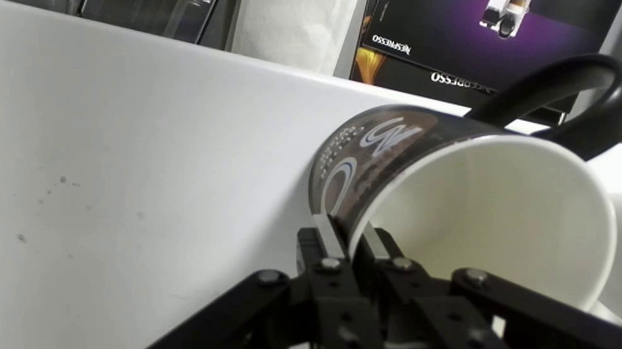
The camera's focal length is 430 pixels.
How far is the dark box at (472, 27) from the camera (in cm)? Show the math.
Real size ~ 21.9 cm
Opposite edges: (368, 27), (609, 27)
Size in the image = 609 - 368 = 241 px
Distance = focal length * real size / size in the image = 430 * 21.9 / 241 = 39.1 cm
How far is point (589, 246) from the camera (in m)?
0.166
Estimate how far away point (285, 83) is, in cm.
21.3
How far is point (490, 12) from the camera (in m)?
0.390
